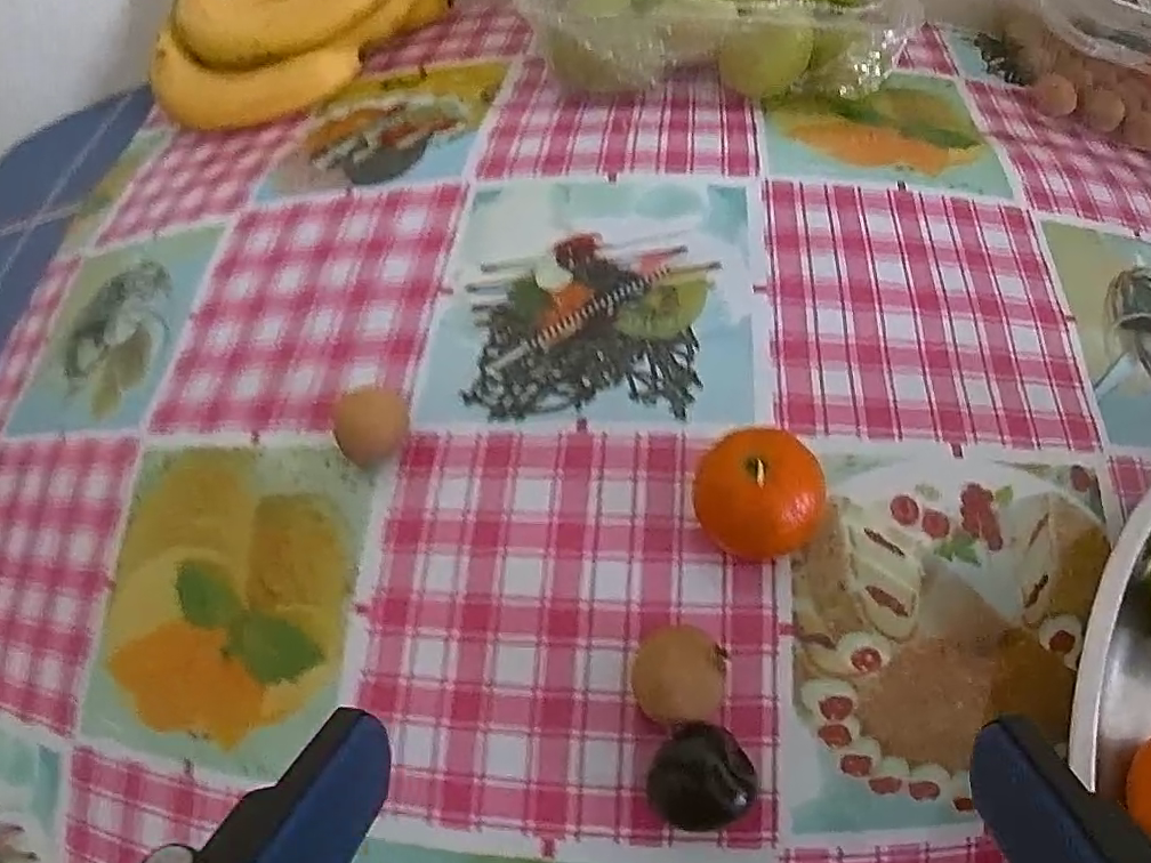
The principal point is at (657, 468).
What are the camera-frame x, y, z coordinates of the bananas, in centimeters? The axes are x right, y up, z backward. (-21.5, 27.4, -27.5)
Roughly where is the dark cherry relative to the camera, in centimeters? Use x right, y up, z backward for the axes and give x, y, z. (0.6, -6.5, -16.4)
